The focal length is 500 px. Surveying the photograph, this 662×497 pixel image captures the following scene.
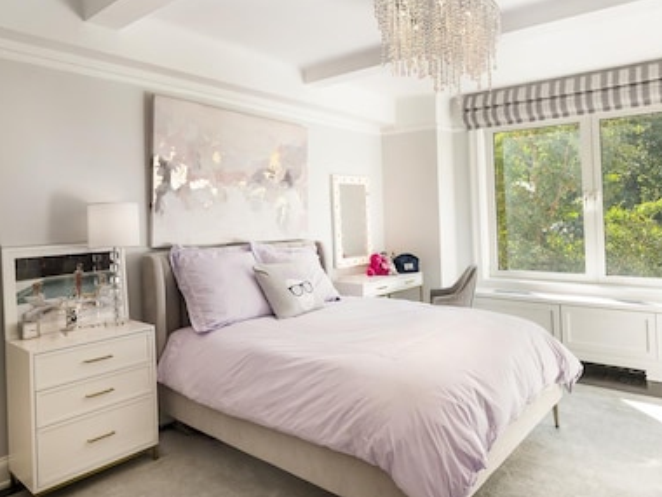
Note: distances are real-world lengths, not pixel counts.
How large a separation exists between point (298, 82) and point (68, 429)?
2.89 metres

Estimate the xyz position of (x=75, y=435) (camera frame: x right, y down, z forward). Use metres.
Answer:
(-1.24, 0.91, 2.49)

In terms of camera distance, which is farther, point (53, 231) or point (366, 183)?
point (366, 183)

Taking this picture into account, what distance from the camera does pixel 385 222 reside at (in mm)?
5194

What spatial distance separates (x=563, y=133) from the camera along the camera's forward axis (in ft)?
14.5

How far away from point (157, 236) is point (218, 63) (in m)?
1.25

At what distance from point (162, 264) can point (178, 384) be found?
0.74 meters

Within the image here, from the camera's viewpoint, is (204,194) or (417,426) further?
(204,194)

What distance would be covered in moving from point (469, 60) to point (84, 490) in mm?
2879

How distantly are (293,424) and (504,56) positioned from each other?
10.4 ft

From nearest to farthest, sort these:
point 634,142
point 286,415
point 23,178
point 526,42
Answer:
point 286,415
point 23,178
point 526,42
point 634,142

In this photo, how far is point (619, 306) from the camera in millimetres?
3836

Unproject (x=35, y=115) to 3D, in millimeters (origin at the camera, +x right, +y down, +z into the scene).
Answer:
(-1589, -719, 2738)

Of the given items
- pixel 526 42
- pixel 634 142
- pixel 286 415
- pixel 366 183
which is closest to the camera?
pixel 286 415

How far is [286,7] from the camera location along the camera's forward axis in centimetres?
288

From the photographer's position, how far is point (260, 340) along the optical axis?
263cm

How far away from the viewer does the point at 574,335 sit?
4.06m

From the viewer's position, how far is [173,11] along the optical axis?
2.94 m

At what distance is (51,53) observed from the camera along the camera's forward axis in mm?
2761

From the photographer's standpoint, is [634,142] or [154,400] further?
[634,142]

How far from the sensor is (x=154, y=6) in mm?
2529

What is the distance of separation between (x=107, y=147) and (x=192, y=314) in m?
1.13

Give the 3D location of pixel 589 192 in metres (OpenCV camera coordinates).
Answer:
(2.28, -0.49, 4.25)
